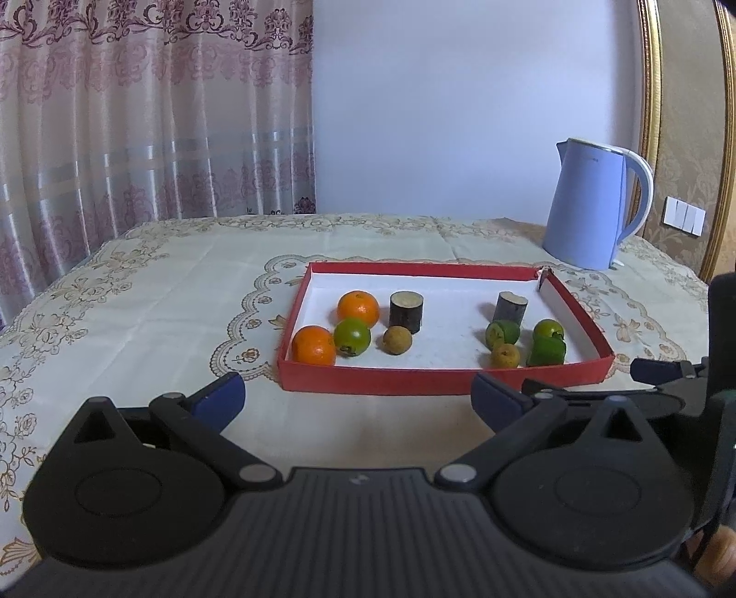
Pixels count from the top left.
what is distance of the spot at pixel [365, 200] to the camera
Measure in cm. It's about 133.2 cm away.
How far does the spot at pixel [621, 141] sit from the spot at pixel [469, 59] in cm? My estimate is 59.1 cm.
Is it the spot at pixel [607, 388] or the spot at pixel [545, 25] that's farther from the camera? The spot at pixel [545, 25] is the more distant one.
